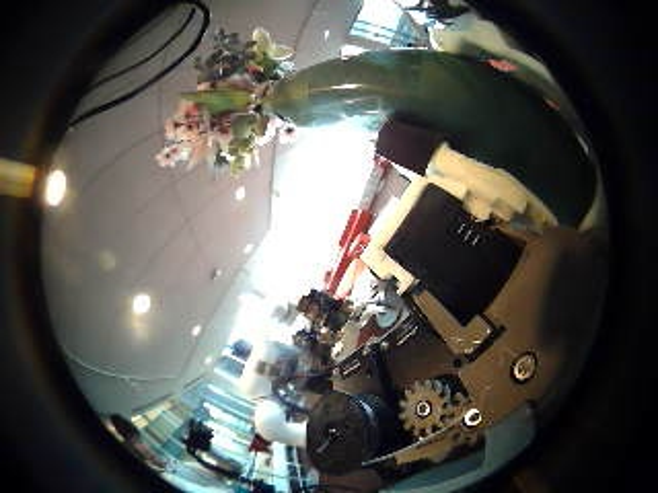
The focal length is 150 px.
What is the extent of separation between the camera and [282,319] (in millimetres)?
451

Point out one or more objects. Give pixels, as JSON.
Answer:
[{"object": "bouquet", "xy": [239, 101]}]

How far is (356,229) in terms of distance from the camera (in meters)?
4.77

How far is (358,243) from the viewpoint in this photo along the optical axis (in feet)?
8.84

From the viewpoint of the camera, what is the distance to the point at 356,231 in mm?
4788

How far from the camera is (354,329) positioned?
34.1cm

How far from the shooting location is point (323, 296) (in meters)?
0.38

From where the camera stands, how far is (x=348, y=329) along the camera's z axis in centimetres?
33.3

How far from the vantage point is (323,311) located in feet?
1.16
